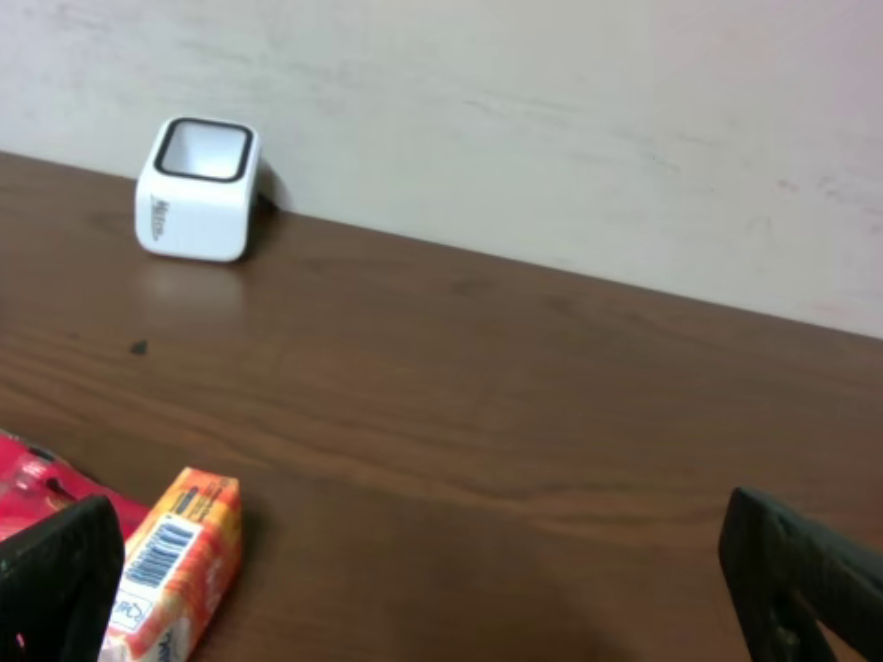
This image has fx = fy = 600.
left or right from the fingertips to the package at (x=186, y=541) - Left
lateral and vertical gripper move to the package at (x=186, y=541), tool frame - 8 cm left; 9 cm down
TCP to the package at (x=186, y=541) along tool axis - 9 cm
